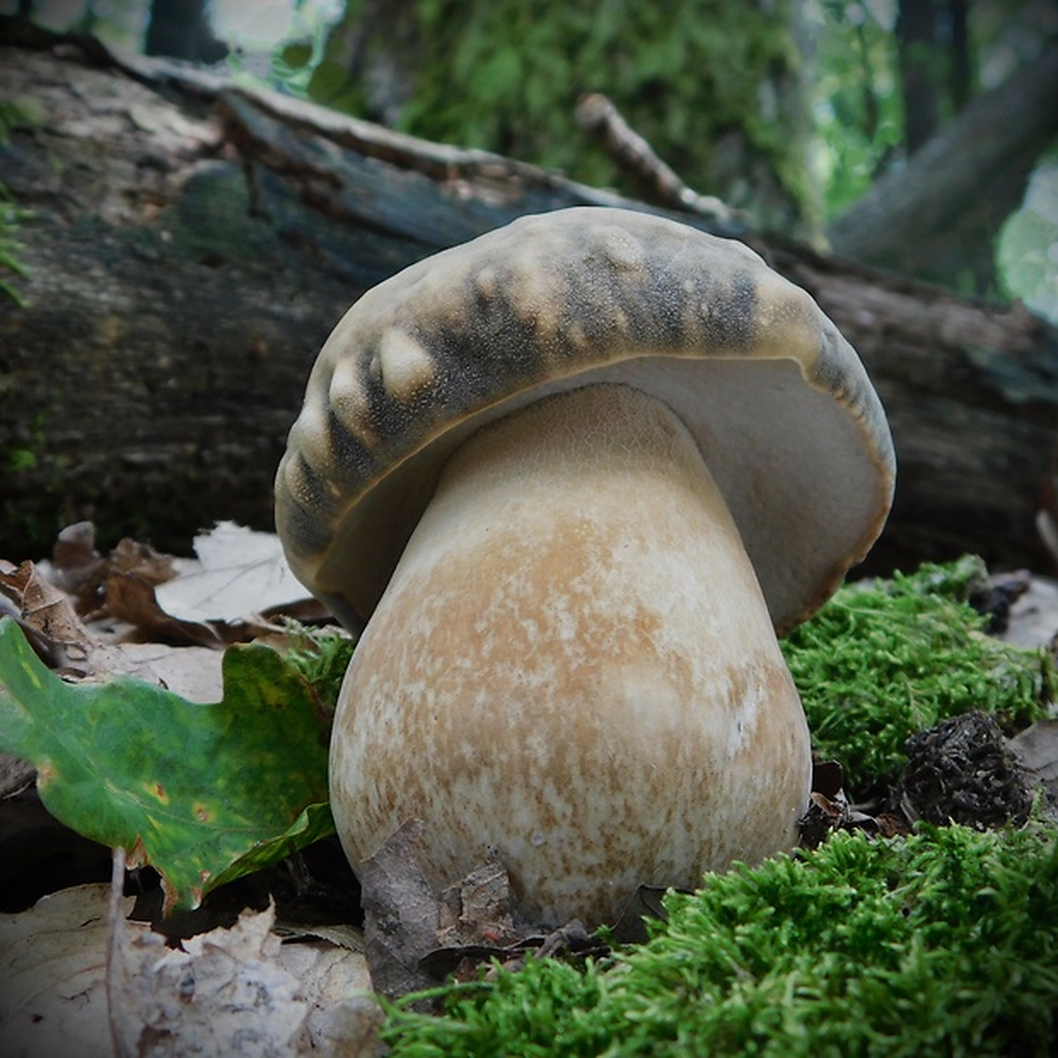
**Question:** How wide must the gripper open to fit around the mushroom cap seen at [569, 340], in centimeters? Return JSON.
**Answer:** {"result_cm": 8.9}

**Question:** Tell me the width of the mushroom seen at [579, 552] in the real world. (in centimeters) Return JSON.
**Answer:** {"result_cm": 11.0}

**Question:** Looking at the picture, what's the actual width of the mushroom stem seen at [572, 668], in centimeters? Return JSON.
**Answer:** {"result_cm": 6.6}

**Question:** If you measured straight from the mushroom seen at [579, 552] to the mushroom cap seen at [569, 340] with a ruler, what would you get, in centimeters? Return JSON.
**Answer:** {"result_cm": 3.3}

